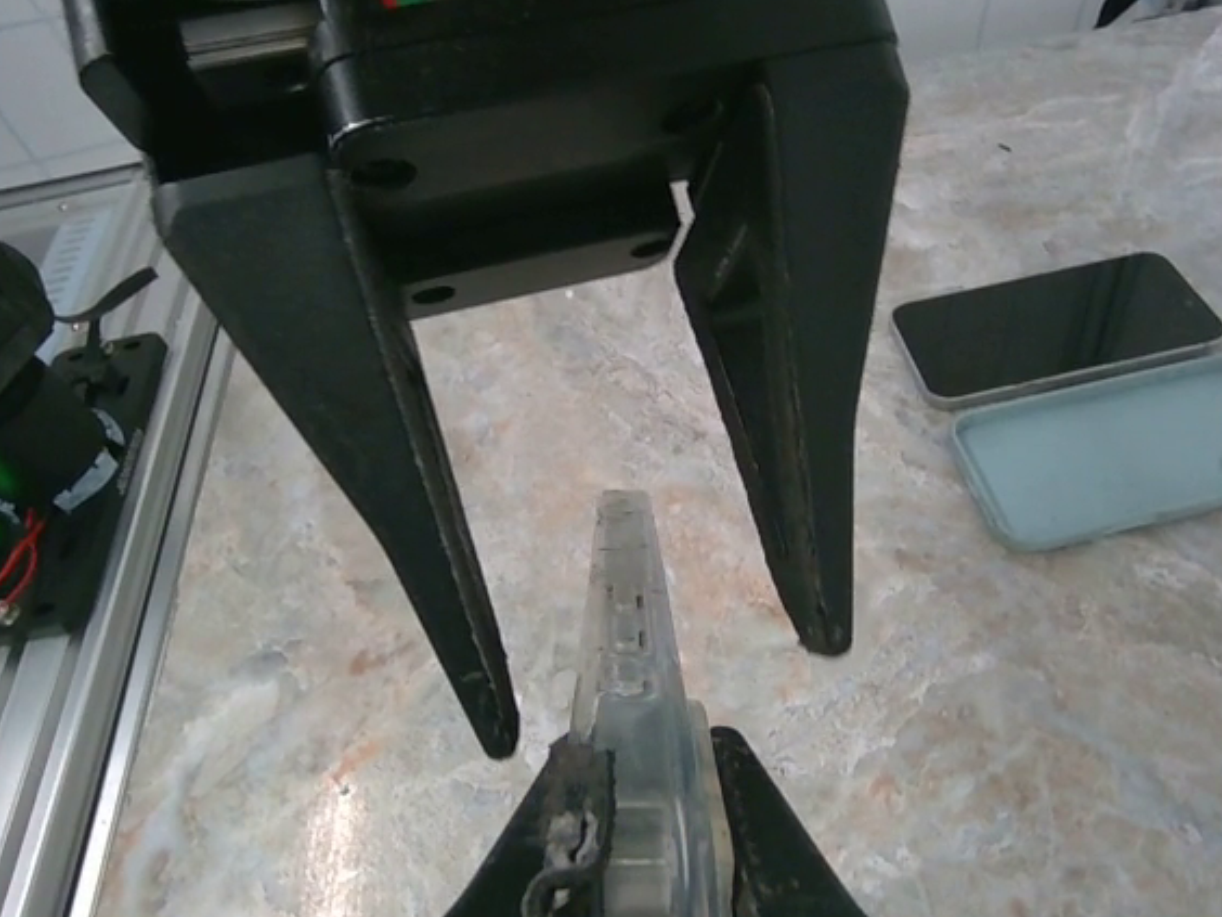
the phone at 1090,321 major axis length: 15cm.
